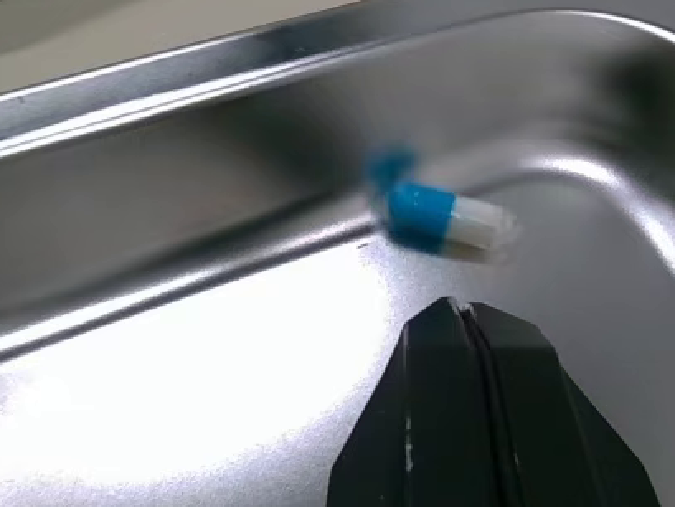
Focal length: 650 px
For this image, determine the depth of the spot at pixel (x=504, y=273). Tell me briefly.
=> Somewhere near 11.1 cm.
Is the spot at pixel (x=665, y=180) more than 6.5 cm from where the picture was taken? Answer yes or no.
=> Yes.
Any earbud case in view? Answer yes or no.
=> No.
